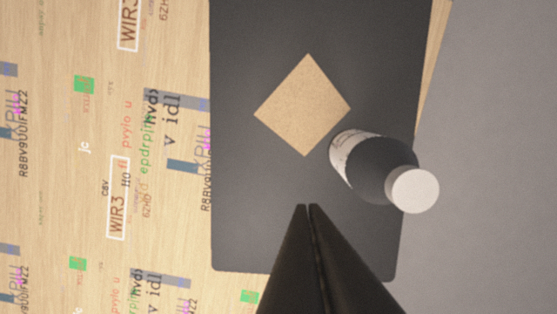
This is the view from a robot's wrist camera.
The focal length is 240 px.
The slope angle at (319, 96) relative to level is 34 deg.
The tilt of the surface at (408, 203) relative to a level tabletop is 0 deg.
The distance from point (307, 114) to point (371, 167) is 13 cm.
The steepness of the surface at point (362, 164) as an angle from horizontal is 64 deg.
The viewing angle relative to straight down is 10 deg.
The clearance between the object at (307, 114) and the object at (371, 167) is 1 cm.
